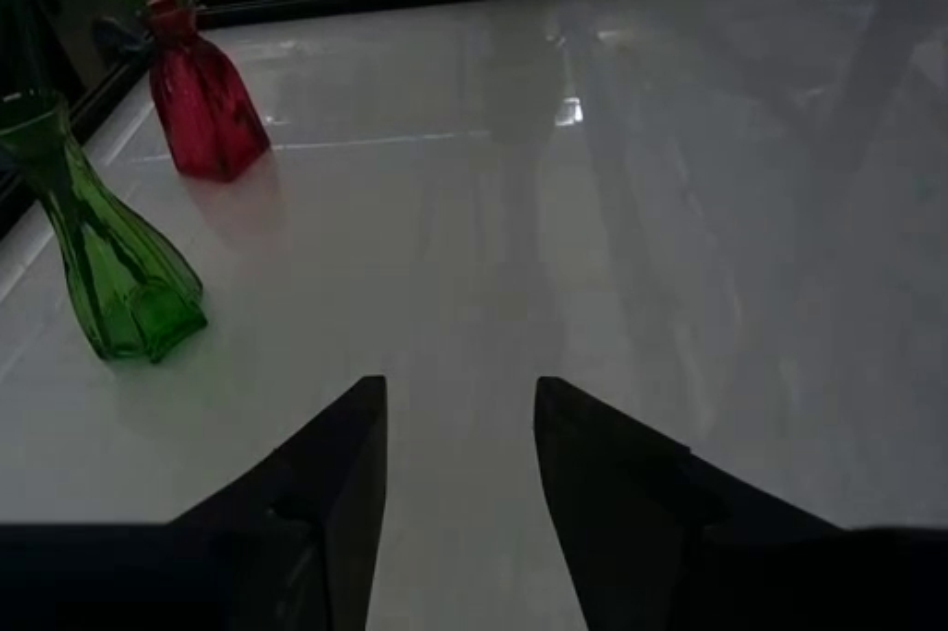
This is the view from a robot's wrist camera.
<question>Set the gripper width for the red vase located at (214, 131): how wide is it? Round it.</question>
<answer>6 cm</answer>
<question>Tell me: the red vase located at (214, 131) or the green vase located at (133, 281), which is nearer the camera?</question>
<answer>the green vase</answer>
